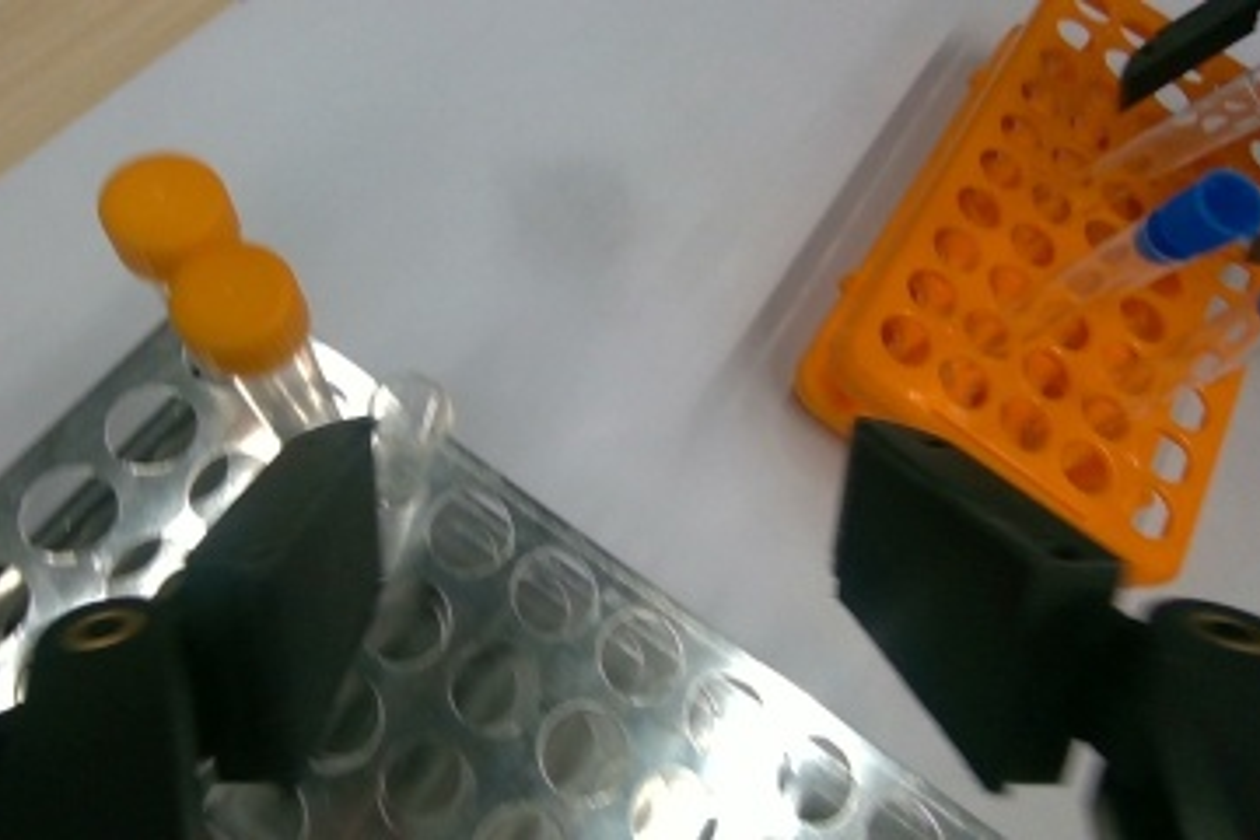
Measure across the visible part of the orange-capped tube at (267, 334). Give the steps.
Actual size ≈ 1.9 cm
Edge pixels: (199, 362), (307, 319)
Apparent size = √((307 − 199)² + (362 − 319)²) = 116 px
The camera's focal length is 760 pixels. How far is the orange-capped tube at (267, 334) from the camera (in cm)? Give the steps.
Depth = focal length × actual size / apparent size = 760 × 1.9 / 116 = 12.4 cm
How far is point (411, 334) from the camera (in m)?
0.26
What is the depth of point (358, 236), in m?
0.27
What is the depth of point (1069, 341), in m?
0.26
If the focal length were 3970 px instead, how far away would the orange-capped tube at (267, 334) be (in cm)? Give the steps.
Depth = focal length × actual size / apparent size = 3970 × 1.9 / 116 = 65.0 cm
